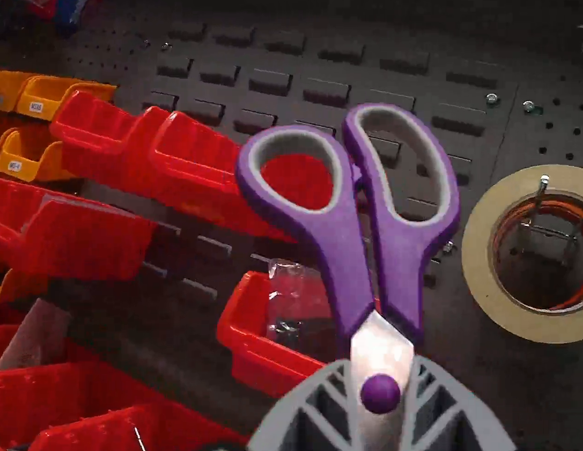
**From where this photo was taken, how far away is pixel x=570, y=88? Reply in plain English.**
Pixel x=570, y=88 sits 37.7 cm from the camera.

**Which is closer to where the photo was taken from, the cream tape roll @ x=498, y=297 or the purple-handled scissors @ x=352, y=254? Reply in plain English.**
Of the cream tape roll @ x=498, y=297 and the purple-handled scissors @ x=352, y=254, the camera is closer to the purple-handled scissors.

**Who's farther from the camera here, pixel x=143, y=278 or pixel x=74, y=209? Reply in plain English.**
Of pixel x=143, y=278 and pixel x=74, y=209, the one sitting further away is pixel x=143, y=278.

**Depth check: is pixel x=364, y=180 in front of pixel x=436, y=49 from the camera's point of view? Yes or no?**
Yes

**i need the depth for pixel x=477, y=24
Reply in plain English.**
The camera sees pixel x=477, y=24 at a depth of 42.8 cm.

